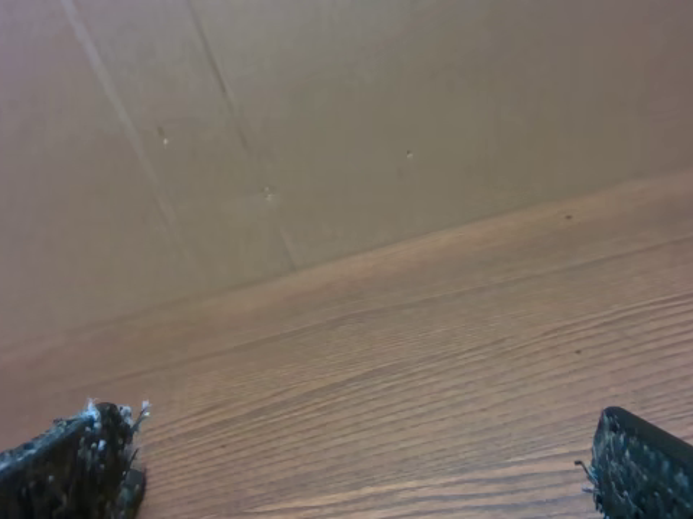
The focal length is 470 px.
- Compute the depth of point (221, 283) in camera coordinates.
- around 68 cm
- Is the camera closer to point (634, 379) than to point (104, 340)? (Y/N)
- Y
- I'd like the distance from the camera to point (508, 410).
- around 32 cm
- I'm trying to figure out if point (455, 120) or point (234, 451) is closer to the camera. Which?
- point (234, 451)
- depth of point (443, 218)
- around 61 cm
